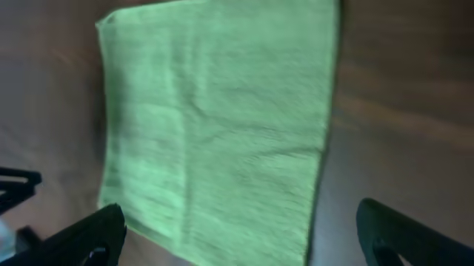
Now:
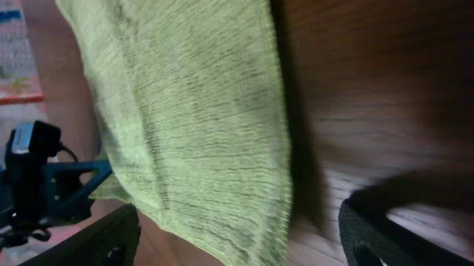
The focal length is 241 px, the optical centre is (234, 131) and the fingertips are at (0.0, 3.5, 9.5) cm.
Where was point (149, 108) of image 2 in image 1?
[196, 174]
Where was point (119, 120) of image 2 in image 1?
[148, 161]
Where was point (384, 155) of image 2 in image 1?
out of view
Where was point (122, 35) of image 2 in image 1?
[187, 116]
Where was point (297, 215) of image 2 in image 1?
out of view
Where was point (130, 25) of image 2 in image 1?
[200, 114]
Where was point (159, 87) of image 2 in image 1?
[213, 167]
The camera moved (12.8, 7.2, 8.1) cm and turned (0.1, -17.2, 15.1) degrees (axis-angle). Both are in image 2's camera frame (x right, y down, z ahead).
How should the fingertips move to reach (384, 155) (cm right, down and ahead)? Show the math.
Match in image 1: out of view, so can't triangulate
Depth by eye ~ 8.1 cm
Right of the camera = (x - centre x) * depth / focal length = (384 - 234) * 8.1 / 241 = 5.0 cm
Down from the camera = (y - centre y) * depth / focal length = (155 - 131) * 8.1 / 241 = 0.8 cm
Offset = (right, down, depth) - fingertips = (5.0, 0.8, 8.1) - (0.0, 3.5, 9.5) = (5.0, -2.7, -1.4) cm
Between the fingers? no
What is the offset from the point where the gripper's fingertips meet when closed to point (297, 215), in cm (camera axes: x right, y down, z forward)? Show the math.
Match in image 1: out of view, so can't triangulate
Depth by eye ~ 11.2 cm
Right of the camera = (x - centre x) * depth / focal length = (297 - 234) * 11.2 / 241 = 2.9 cm
Down from the camera = (y - centre y) * depth / focal length = (215 - 131) * 11.2 / 241 = 3.9 cm
Offset = (right, down, depth) - fingertips = (2.9, 3.9, 11.2) - (0.0, 3.5, 9.5) = (2.9, 0.4, 1.7) cm
Between the fingers? maybe
